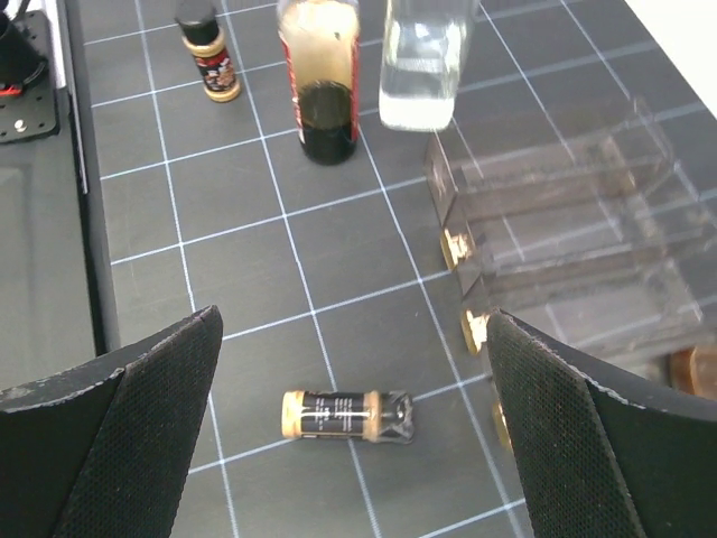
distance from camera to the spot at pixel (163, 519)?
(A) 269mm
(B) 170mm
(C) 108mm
C
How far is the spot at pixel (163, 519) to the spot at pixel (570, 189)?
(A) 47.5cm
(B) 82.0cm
A
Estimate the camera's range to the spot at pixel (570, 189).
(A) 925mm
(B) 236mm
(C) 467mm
C
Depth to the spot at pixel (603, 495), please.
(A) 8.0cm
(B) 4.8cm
A
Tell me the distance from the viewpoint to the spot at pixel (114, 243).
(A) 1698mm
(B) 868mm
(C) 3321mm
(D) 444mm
D
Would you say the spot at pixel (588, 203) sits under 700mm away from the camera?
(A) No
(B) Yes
B
